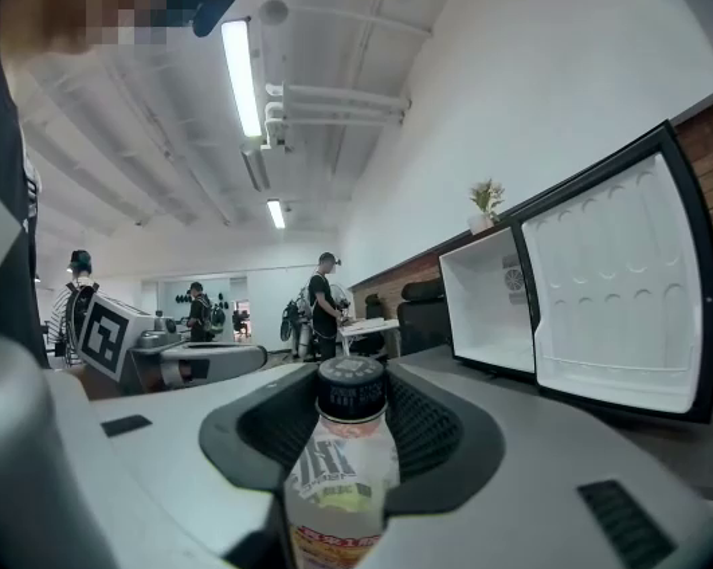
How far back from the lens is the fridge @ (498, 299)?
2.6 ft
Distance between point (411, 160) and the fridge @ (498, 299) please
5.3 ft
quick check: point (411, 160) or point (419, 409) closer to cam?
Point (419, 409)
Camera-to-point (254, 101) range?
4.3 ft
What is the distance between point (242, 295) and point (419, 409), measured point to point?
19.3 ft
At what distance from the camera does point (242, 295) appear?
16.6 ft
